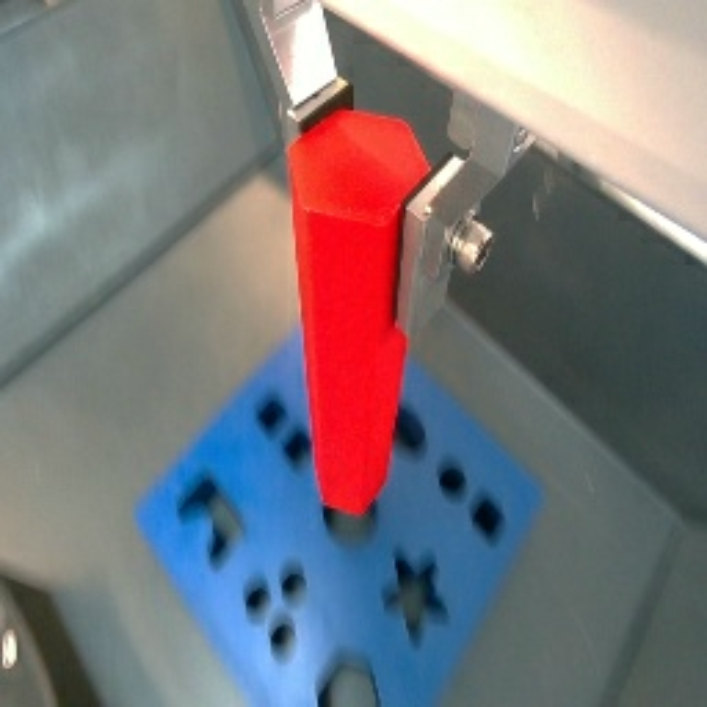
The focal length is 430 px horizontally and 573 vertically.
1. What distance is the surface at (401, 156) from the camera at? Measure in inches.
roughly 4.7in
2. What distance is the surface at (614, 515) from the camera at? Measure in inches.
roughly 15.2in
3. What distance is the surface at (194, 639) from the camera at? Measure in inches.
roughly 13.7in
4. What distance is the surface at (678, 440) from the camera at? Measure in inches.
roughly 14.0in
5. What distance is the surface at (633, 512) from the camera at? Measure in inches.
roughly 15.2in
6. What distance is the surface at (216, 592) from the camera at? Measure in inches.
roughly 12.4in
